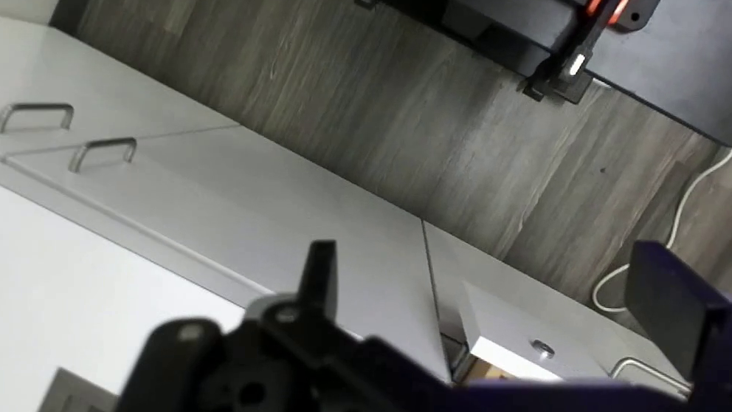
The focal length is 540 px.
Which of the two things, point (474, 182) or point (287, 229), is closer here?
point (287, 229)

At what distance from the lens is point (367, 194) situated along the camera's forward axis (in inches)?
46.09

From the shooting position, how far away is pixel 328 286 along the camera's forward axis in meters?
0.133

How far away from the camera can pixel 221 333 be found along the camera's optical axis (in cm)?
11.1

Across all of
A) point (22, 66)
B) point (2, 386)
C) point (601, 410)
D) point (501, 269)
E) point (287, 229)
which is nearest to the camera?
point (601, 410)

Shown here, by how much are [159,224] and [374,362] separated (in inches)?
17.99

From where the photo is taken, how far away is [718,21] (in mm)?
490

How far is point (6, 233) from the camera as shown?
44.5 cm

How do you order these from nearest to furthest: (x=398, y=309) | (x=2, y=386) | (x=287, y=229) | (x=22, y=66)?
(x=2, y=386)
(x=398, y=309)
(x=287, y=229)
(x=22, y=66)

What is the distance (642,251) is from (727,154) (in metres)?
1.336

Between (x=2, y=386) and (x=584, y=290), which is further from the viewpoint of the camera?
(x=584, y=290)

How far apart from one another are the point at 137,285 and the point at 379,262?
35.4 centimetres

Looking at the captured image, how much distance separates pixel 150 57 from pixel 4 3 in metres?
0.303

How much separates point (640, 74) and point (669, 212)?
908 millimetres

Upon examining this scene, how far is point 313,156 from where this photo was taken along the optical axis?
128.6 cm

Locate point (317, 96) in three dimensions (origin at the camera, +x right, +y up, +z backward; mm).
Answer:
(-112, 256, -1264)

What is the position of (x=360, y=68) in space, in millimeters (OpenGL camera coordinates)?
(-12, 318, -1247)

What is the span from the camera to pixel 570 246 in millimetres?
1288

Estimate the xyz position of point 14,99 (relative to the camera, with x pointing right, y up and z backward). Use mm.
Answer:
(-400, 122, -626)

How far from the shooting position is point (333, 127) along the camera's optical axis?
1272mm

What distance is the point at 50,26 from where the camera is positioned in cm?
119.4

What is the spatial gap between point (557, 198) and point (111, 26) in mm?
1123

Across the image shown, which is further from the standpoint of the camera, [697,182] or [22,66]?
[697,182]
